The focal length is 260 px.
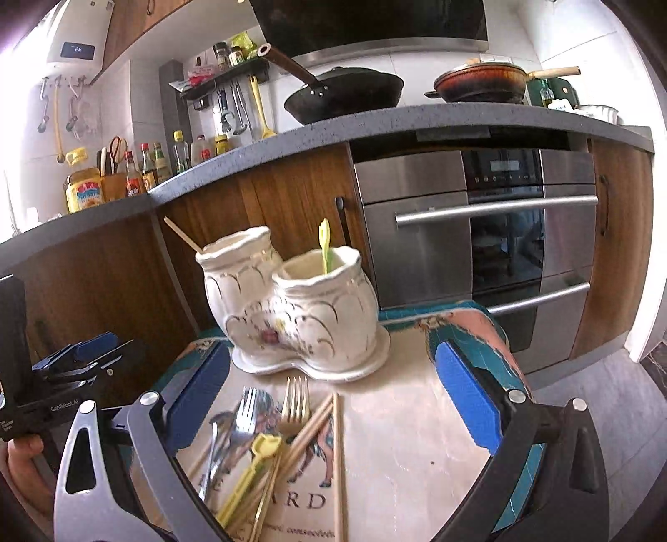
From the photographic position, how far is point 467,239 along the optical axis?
0.442 meters

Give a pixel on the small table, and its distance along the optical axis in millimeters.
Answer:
(416, 437), 161 millimeters

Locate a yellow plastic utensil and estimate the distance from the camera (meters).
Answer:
[250,471], 0.150 meters

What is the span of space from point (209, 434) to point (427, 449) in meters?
0.201

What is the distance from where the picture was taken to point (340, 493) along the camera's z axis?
13.0 cm

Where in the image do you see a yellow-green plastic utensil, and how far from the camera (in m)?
[324, 245], 0.257 m

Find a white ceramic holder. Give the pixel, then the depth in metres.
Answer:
(291,308), 0.210 metres

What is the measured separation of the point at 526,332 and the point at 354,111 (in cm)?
72.5

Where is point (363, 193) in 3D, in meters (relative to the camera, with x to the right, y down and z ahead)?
(0.059, -0.143, 0.441)

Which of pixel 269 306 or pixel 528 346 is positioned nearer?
pixel 269 306

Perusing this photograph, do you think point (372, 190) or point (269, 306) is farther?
point (372, 190)

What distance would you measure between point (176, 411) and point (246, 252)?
175 millimetres

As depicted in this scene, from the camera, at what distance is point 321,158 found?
1.397 feet

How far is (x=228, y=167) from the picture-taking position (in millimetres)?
423

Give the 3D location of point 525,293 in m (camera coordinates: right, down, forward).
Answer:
(0.450, 0.046, 0.464)

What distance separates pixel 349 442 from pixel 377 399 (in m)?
0.050

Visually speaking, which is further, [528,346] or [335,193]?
[528,346]

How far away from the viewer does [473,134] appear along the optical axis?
452mm

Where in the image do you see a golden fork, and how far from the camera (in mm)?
(295, 400), 230 mm

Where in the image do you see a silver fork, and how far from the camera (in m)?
(244, 411), 0.225 m

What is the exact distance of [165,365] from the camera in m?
0.480

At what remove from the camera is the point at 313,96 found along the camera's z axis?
1.754 ft

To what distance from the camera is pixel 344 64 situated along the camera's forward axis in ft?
2.581
